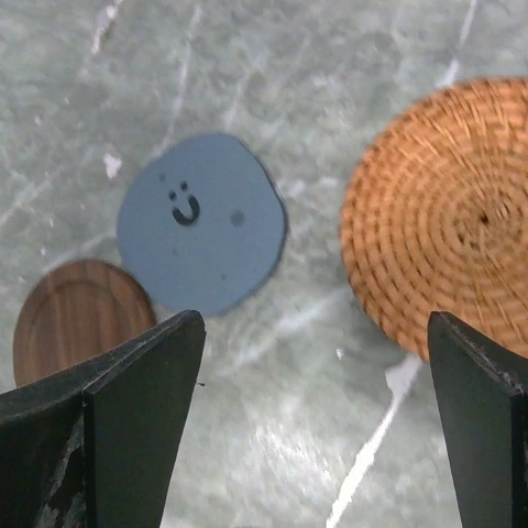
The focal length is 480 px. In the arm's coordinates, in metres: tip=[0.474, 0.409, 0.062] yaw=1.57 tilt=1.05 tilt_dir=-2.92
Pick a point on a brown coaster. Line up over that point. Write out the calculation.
Brown coaster: pixel (86, 310)
Going straight down, the gripper lands at: (360, 323)
Error right in the image ~ -0.137 m
Error up in the image ~ 0.007 m
Image right, in the arm's axes = (cos(yaw), sin(yaw)) = (cos(1.57), sin(1.57)) = (0.001, 1.000)
Image up, in the arm's axes = (-sin(yaw), cos(yaw)) = (-1.000, 0.001)
Move = error right * image right + error up * image up = -0.137 * (0.001, 1.000) + 0.007 * (-1.000, 0.001) = (-0.007, -0.137) m
Target = tip + move = (0.474, 0.409) + (-0.007, -0.137) = (0.467, 0.272) m
Length of the move = sqrt((-0.007)**2 + (-0.137)**2) = 0.137 m
Lined up before moving (within 0.02 m)? 0.137 >= 0.02, so no
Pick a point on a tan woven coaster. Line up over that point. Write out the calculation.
Tan woven coaster: pixel (497, 211)
Going straight down, the gripper lands at: (360, 323)
Error right in the image ~ 0.054 m
Error up in the image ~ 0.040 m
Image right, in the arm's axes = (cos(yaw), sin(yaw)) = (cos(1.57), sin(1.57)) = (0.001, 1.000)
Image up, in the arm's axes = (-sin(yaw), cos(yaw)) = (-1.000, 0.001)
Move = error right * image right + error up * image up = 0.054 * (0.001, 1.000) + 0.040 * (-1.000, 0.001) = (-0.040, 0.054) m
Target = tip + move = (0.474, 0.409) + (-0.040, 0.054) = (0.434, 0.463) m
Length of the move = sqrt((-0.040)**2 + 0.054**2) = 0.067 m
Lined up before moving (within 0.02 m)? 0.067 >= 0.02, so no
